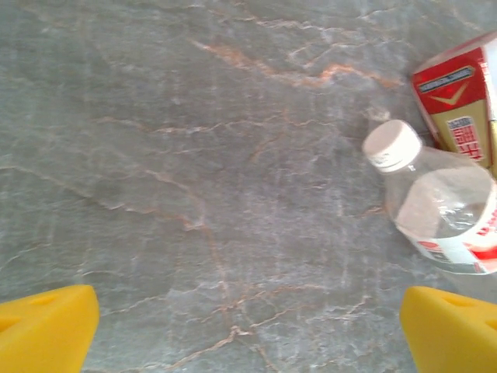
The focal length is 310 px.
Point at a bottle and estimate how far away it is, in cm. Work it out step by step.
Location: (440, 197)
Edges: (410, 241), (482, 168)
Size in the image = √((482 - 410)² + (241 - 168)²) = 103 px
Actual size ≈ 6.7 cm
Depth = focal length × actual size / size in the image = 310 × 6.7 / 103 = 20.2 cm
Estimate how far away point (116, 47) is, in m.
0.15
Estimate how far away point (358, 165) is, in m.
0.23
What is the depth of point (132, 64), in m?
0.16
